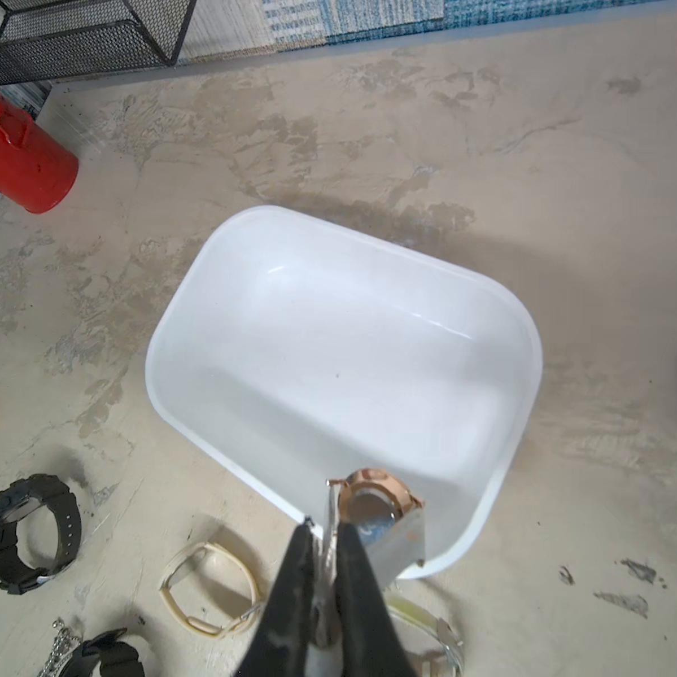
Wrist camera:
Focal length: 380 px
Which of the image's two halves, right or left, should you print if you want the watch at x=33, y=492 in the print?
Left
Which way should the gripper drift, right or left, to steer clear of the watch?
Right
